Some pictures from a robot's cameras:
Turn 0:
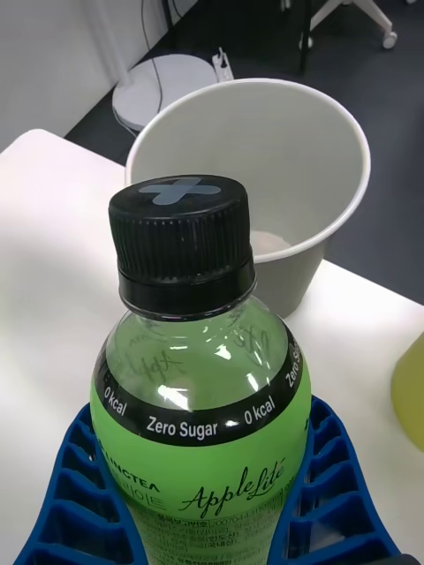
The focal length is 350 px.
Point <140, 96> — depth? 69.9 inches
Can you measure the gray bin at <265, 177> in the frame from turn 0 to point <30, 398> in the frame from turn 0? 16.8 inches
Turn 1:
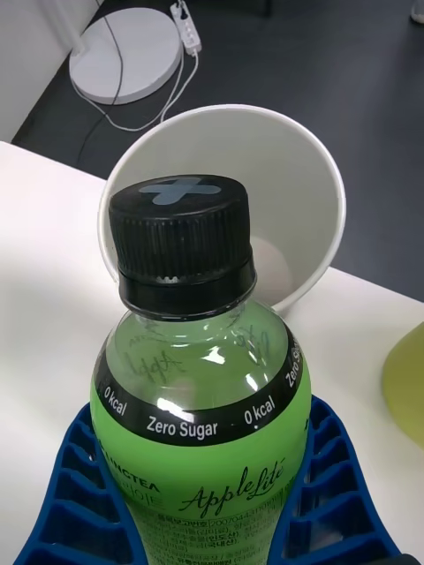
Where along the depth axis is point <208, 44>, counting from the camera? 64.7 inches
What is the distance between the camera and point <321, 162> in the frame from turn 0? 14.4 inches
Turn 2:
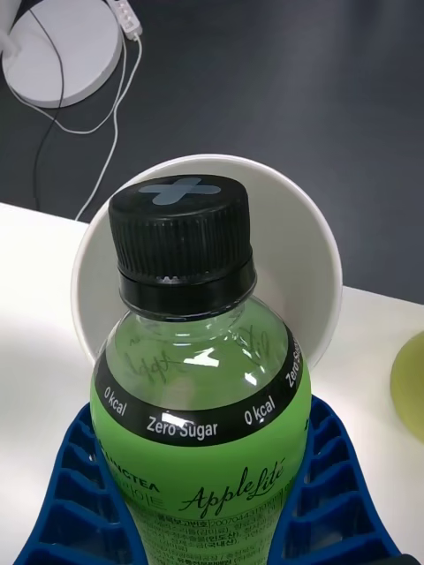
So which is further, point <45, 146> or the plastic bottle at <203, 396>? point <45, 146>
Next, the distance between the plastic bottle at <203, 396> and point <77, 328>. 8.1 inches
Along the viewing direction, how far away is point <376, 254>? 45.4 inches
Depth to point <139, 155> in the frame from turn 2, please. 54.3 inches
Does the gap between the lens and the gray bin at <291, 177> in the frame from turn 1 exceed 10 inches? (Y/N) Y
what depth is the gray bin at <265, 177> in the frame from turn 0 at 17.3 inches
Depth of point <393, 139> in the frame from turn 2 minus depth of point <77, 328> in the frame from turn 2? 38.0 inches
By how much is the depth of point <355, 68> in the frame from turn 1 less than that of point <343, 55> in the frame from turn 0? 13.8 inches
